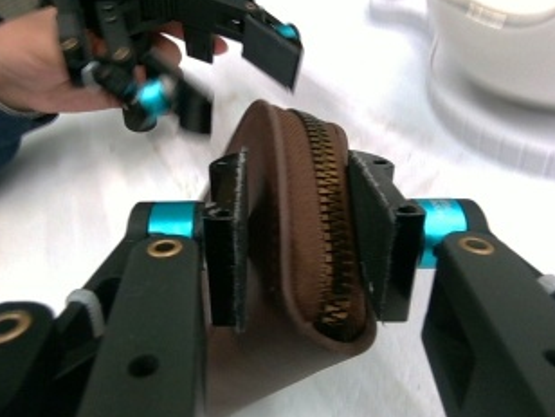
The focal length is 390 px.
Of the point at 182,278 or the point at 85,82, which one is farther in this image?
the point at 85,82

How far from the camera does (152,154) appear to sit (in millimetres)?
294

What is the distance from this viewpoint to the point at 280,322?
9.2 cm

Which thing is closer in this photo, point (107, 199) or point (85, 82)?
point (85, 82)

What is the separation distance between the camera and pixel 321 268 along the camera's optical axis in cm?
9.5

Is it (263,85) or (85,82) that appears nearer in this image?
(85,82)

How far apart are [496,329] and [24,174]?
390 millimetres

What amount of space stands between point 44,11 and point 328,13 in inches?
9.41

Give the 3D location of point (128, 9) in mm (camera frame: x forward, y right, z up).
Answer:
(214, -83, 110)

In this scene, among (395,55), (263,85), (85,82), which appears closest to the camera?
(85,82)

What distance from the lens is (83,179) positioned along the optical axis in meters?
0.303

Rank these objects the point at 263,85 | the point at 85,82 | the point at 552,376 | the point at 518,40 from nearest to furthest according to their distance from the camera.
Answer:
the point at 552,376, the point at 518,40, the point at 85,82, the point at 263,85

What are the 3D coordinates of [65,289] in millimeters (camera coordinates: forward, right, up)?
(226, -125, -48)

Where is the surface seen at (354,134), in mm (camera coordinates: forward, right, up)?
(236, 46, 44)

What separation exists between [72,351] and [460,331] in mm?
65

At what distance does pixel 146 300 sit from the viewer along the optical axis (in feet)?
0.197

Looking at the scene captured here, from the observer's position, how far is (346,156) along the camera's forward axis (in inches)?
4.41

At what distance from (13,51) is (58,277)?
0.444ft

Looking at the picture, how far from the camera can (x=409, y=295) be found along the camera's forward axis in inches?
3.46

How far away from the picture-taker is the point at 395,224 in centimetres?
8.1

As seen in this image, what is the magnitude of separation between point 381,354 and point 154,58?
0.530 ft

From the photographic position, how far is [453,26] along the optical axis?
156mm
